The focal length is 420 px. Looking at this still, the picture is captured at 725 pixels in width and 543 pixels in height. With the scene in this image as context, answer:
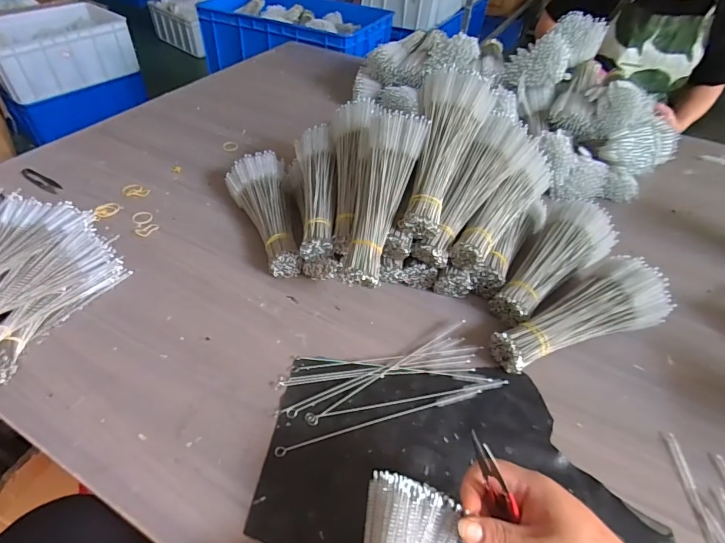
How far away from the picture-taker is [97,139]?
85.4cm

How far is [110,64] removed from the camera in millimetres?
2085

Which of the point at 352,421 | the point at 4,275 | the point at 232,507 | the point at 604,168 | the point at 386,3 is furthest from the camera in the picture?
the point at 386,3

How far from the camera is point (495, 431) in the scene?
464mm

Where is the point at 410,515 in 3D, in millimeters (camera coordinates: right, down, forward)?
(34, 175, 304)

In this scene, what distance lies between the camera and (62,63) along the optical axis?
1.959 m

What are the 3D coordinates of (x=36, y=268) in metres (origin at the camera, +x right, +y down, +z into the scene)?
(-0.408, -0.004, 0.527)

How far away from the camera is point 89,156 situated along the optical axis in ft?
2.690

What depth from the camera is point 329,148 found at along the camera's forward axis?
65.2cm

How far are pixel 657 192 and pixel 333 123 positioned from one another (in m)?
0.662

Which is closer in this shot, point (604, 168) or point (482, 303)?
point (482, 303)

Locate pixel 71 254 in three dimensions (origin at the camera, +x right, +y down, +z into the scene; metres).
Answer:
(-0.380, -0.023, 0.550)

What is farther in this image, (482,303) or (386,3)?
(386,3)

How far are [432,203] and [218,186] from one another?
43.3cm

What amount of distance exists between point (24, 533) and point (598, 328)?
2.111 feet

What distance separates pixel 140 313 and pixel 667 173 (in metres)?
1.029

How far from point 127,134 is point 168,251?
39.7 centimetres

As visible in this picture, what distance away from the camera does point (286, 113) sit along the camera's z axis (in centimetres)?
102.5

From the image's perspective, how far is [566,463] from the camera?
1.447 feet

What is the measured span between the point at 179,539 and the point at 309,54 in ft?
4.250

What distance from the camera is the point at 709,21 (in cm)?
99.0

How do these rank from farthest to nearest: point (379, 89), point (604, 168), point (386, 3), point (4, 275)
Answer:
point (386, 3), point (379, 89), point (604, 168), point (4, 275)
